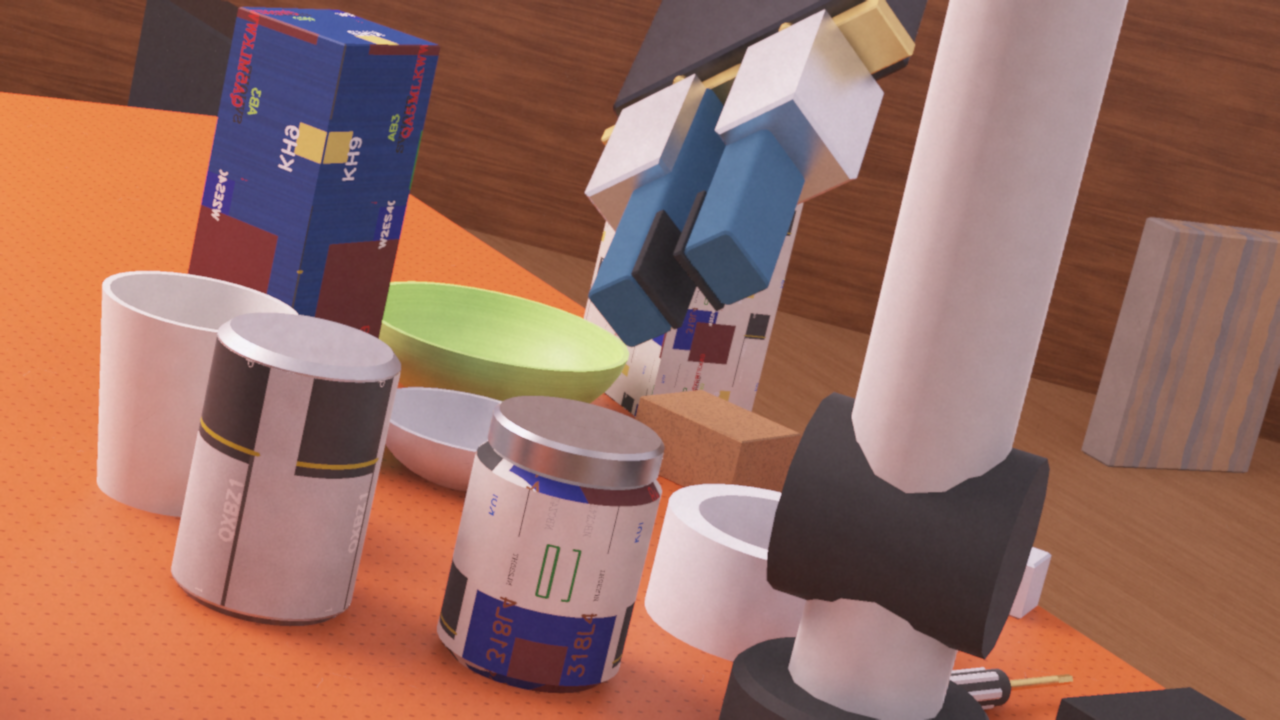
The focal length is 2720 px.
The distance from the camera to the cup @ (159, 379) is 45.2 inches.
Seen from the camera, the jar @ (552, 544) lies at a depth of 41.5 inches.
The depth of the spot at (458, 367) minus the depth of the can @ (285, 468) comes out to 12.3 inches.
